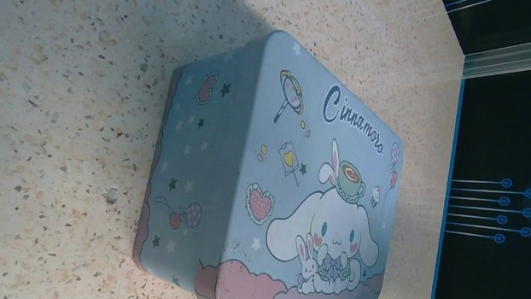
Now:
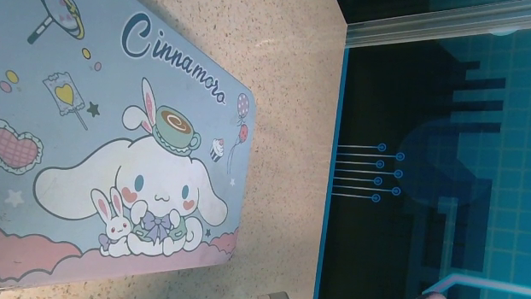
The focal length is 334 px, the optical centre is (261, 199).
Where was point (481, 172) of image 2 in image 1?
out of view
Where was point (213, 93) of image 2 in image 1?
[376, 145]
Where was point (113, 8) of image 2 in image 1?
[319, 86]
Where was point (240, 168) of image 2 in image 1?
[390, 212]
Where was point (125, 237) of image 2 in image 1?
[313, 276]
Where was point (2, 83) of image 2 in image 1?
[259, 155]
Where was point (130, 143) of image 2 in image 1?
[321, 194]
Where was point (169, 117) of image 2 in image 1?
[346, 170]
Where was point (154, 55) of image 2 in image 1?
[341, 118]
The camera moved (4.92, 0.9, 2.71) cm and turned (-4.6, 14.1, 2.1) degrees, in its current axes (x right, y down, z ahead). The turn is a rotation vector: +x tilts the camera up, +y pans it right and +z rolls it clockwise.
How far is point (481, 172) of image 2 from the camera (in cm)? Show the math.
Match in image 1: out of view, so can't triangulate
Depth ≈ 63.2 cm
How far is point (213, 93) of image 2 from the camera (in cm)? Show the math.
Match in image 1: (376, 145)
Lens distortion: small
Corrected for the turn = (376, 145) rotated by (4.6, -14.1, -2.1) degrees = (288, 118)
Parallax in x = 288 − 213 = 75 px
Pixels from centre = 288 − 261 = 27 px
Depth = (focal length × move right − pixels from centre × move ahead) ÷ parallax = (334 × 4.92 − 27 × 2.71) ÷ 75 = (1643.28 − 73.17) ÷ 75 = 1570.11 ÷ 75 = 20.9 cm
